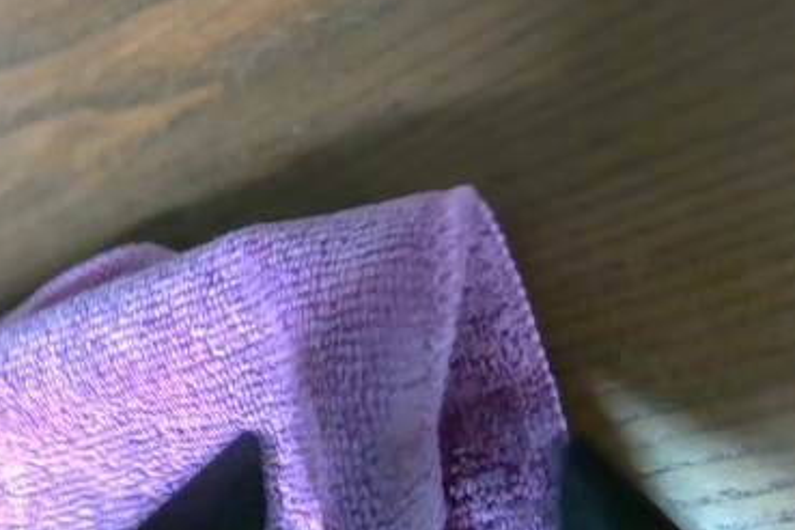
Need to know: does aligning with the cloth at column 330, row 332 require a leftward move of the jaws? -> Yes.
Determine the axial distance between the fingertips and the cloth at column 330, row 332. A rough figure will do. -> 1 cm.
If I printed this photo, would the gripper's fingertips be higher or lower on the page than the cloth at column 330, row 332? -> Lower.
